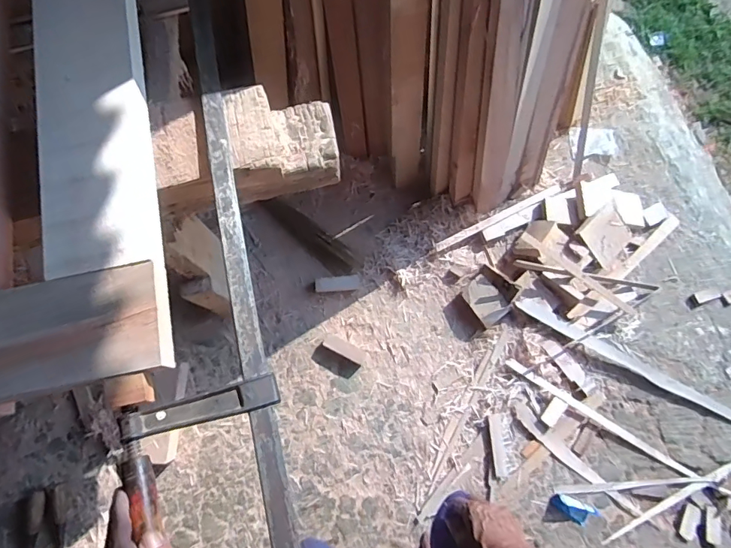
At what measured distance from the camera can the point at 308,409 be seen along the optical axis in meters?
1.177

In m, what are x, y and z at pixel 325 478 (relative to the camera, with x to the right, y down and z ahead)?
(-0.100, 0.503, 1.127)

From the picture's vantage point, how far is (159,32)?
0.794 meters

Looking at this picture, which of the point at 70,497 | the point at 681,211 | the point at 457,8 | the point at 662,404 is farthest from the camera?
the point at 681,211

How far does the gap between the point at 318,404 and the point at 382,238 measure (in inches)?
18.99

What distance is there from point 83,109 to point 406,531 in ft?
3.532

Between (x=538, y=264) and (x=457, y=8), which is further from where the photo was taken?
(x=538, y=264)

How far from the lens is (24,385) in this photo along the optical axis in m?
0.462

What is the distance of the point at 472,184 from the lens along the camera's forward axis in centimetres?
121.5

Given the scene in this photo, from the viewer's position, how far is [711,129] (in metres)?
1.536

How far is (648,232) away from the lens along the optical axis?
1322 millimetres

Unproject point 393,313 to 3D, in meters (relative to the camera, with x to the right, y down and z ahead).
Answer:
(0.072, 0.107, 1.249)

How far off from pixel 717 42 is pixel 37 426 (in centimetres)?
240.5

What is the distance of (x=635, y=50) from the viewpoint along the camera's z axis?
5.105 ft

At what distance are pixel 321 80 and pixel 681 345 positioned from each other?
3.771 feet

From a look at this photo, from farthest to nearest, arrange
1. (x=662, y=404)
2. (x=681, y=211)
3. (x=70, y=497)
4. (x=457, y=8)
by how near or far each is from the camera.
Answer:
(x=681, y=211)
(x=662, y=404)
(x=70, y=497)
(x=457, y=8)

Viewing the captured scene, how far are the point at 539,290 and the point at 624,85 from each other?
2.478ft

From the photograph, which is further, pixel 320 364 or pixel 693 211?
pixel 693 211

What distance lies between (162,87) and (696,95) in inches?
66.35

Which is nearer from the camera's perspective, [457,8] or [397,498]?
[457,8]

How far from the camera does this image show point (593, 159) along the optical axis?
140.0 cm

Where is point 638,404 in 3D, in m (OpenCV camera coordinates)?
(0.685, 0.329, 1.200)

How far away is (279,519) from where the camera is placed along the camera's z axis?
0.462 m
